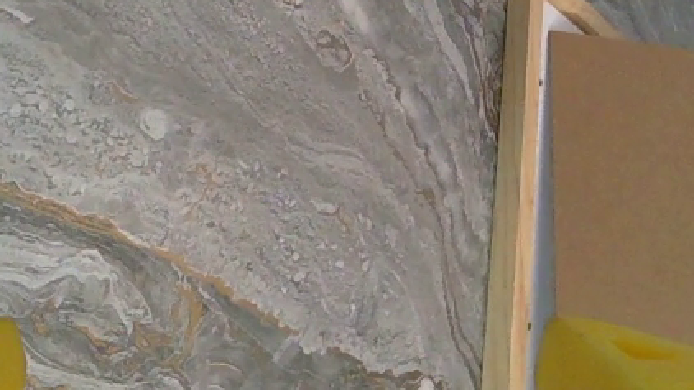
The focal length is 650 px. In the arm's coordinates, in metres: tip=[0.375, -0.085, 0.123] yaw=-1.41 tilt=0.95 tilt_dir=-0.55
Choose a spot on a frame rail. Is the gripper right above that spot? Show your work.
Frame rail: pixel (510, 259)
Where the gripper would land: (9, 308)
Error right in the image ≈ 0.242 m
Error up in the image ≈ 0.012 m
Image right, in the arm's axes = (cos(yaw), sin(yaw)) = (cos(-1.41), sin(-1.41)) = (0.160, -0.987)
Image up, in the arm's axes = (-sin(yaw), cos(yaw)) = (0.987, 0.160)
Move = error right * image right + error up * image up = 0.242 * (0.160, -0.987) + 0.012 * (0.987, 0.160) = (0.051, -0.237) m
Target = tip + move = (0.375, -0.085) + (0.051, -0.237) = (0.426, -0.322) m
Distance to move = sqrt(0.051^2 + (-0.237)^2) = 0.242 m
Lined up (within 0.02 m)? 0.242 >= 0.02, so no
